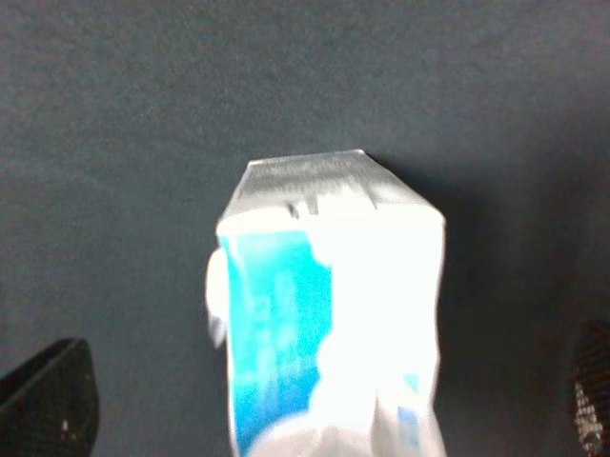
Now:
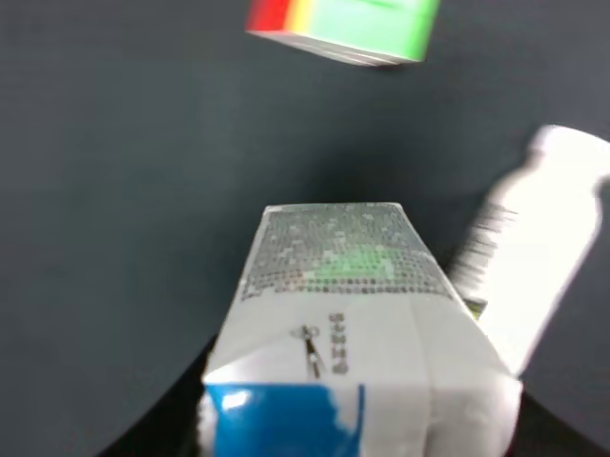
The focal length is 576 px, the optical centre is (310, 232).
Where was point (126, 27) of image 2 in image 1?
[481, 50]
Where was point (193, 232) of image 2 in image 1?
[508, 311]
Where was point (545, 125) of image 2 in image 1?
out of view
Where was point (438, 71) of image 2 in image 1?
out of view
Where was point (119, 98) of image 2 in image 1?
[455, 137]
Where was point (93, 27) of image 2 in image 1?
[444, 49]
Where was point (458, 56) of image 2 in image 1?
out of view
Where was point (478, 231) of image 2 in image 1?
out of view
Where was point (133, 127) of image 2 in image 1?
[464, 173]
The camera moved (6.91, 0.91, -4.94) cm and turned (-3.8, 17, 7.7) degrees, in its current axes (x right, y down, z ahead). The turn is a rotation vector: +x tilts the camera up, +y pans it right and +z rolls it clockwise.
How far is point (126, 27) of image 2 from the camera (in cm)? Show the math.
In image 1: (481, 50)
Lens distortion: small
Without the rotation = (481, 50) rotated by (3.8, -17, -7.7) degrees = (280, 5)
Shift in x = 280 − 126 = 154 px
Pixels from centre = 280 − 310 = -30 px
Depth = (focal length × move right − pixels from centre × move ahead) ÷ shift = (576 × 6.91 − (-30) × (-4.94)) ÷ 154 = (3980.16 − 148.2) ÷ 154 = 3831.96 ÷ 154 = 24.9 cm
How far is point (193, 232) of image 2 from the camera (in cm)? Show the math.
In image 1: (508, 311)
Lens distortion: small
Without the rotation = (508, 311) rotated by (3.8, -17, -7.7) degrees = (335, 254)
Shift in x = 335 − 193 = 142 px
Pixels from centre = 335 − 310 = 25 px
Depth = (focal length × move right − pixels from centre × move ahead) ÷ shift = (576 × 6.91 − 25 × (-4.94)) ÷ 142 = (3980.16 − (-123.5)) ÷ 142 = 4103.66 ÷ 142 = 28.9 cm
